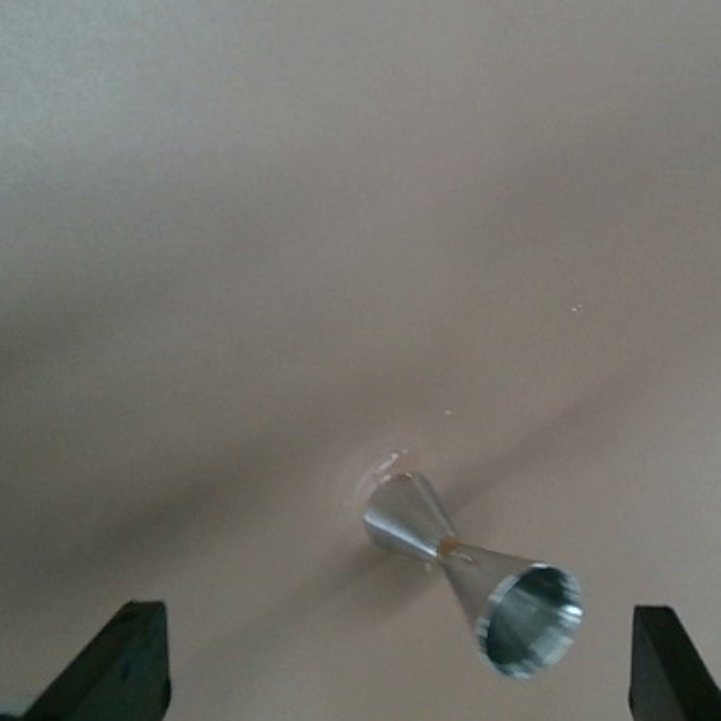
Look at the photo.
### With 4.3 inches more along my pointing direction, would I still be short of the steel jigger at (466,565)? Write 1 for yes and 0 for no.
1

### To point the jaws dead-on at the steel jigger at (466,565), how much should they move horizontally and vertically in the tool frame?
0.6 inches right; 2.5 inches down

